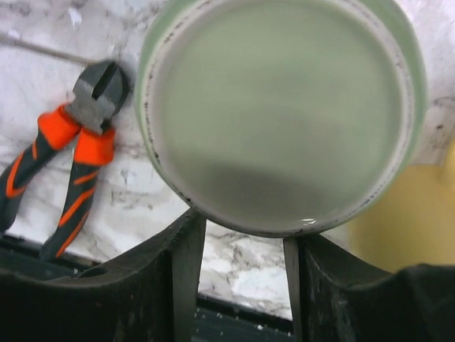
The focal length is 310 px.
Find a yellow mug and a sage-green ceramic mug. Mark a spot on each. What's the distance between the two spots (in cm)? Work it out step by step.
Yellow mug: pixel (431, 218), depth ~ 14.0 cm
Sage-green ceramic mug: pixel (281, 93), depth ~ 9.7 cm
Difference in the image plane ~ 8.5 cm
Depth difference = 14.0 - 9.7 = 4.3 cm
Distance = sqrt(difference in the image plane**2 + depth difference**2) = sqrt(8.5**2 + 4.3**2) = 9.5 cm
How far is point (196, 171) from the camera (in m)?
0.11
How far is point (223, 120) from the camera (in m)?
0.10
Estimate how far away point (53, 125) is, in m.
0.17
